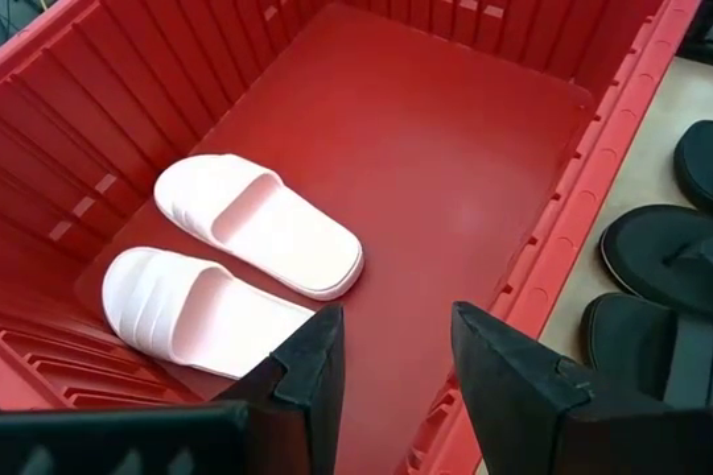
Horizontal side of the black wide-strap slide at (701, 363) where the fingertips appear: left
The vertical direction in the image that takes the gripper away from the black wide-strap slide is up.
